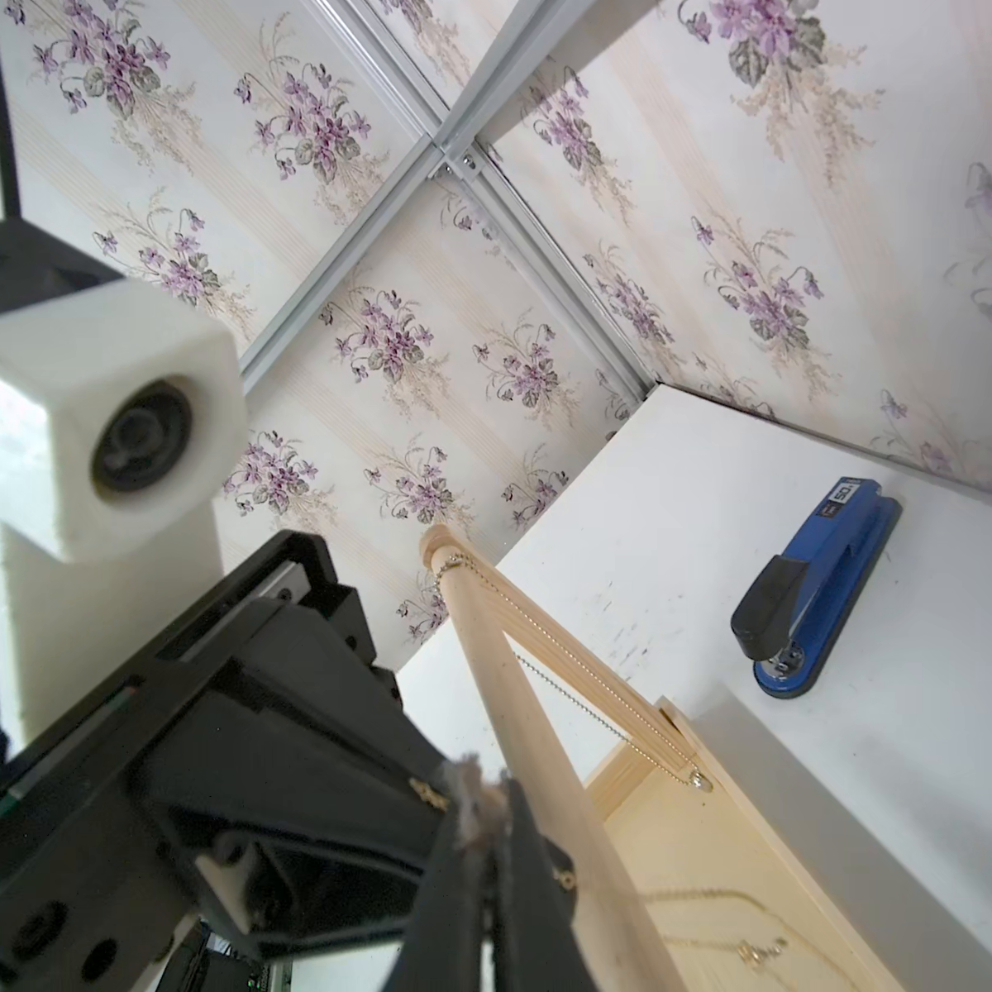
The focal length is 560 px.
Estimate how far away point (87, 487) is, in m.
0.076
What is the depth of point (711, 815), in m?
0.361
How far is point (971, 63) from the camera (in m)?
0.220
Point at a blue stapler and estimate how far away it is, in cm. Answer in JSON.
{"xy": [800, 597], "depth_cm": 36.5}
